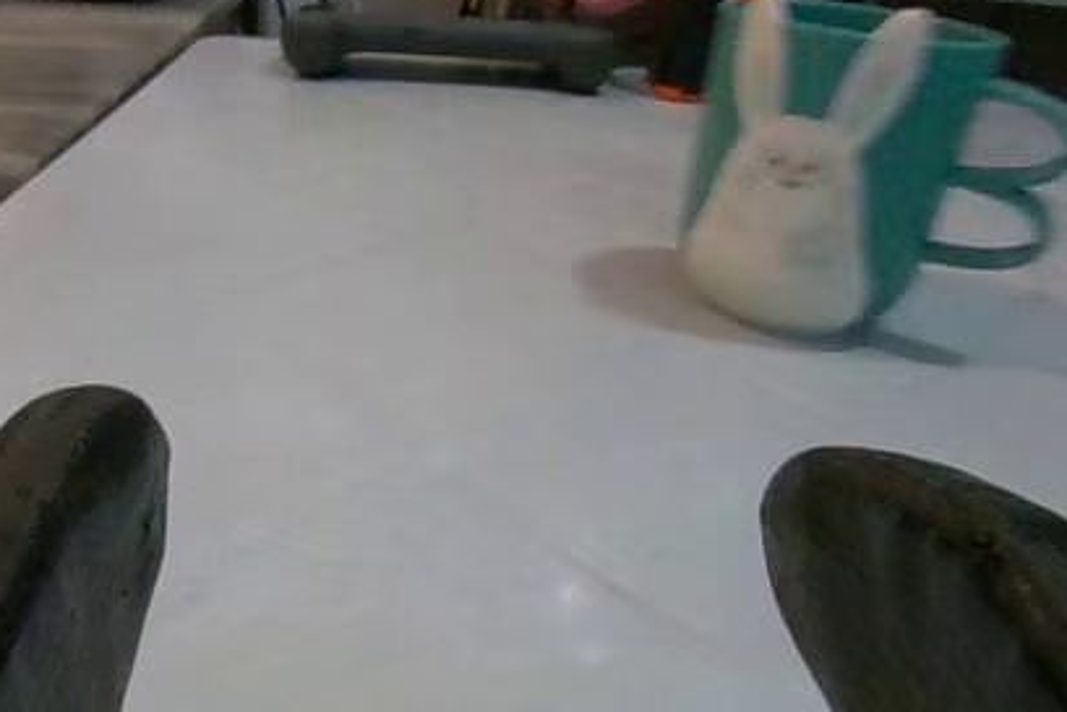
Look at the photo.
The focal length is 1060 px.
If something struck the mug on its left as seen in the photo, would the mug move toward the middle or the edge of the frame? the edge
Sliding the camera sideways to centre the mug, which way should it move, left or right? right
